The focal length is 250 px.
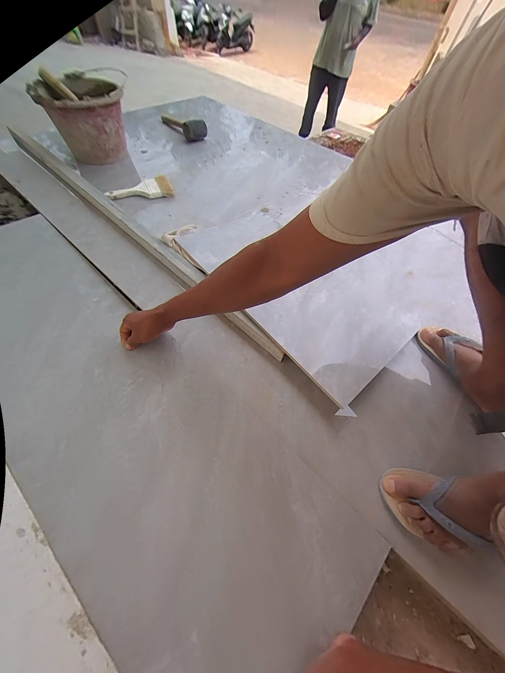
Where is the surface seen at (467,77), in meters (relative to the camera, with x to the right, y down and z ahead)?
(0.136, -0.164, 0.156)

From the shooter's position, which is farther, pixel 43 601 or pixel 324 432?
pixel 324 432

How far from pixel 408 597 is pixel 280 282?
1.759 feet

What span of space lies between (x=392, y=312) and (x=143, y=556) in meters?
0.70

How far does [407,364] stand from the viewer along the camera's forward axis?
0.58 m

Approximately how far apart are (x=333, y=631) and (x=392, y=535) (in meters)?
0.15

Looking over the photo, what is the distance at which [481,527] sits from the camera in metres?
0.36

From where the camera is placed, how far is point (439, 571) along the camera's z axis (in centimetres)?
37.7

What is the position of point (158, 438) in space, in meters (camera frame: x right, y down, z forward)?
(-0.169, 0.183, 0.442)

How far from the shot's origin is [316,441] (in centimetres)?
46.3

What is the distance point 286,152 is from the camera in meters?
1.13

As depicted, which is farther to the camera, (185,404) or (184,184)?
(184,184)

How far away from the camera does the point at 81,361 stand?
0.54 m

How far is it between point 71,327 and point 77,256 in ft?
0.79

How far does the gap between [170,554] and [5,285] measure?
741mm

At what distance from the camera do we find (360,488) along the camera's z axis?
0.43 metres

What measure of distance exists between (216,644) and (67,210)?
1103 mm

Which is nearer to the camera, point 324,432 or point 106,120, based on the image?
point 324,432

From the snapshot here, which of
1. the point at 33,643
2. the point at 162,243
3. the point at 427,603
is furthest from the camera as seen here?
the point at 162,243

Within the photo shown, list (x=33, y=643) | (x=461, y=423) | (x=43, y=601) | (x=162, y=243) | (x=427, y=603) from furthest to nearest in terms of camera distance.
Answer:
(x=162, y=243)
(x=461, y=423)
(x=427, y=603)
(x=43, y=601)
(x=33, y=643)

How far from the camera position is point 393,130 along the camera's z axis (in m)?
0.20

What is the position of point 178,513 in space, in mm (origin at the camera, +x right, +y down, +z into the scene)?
(-116, 276, 385)

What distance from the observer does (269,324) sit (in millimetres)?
543
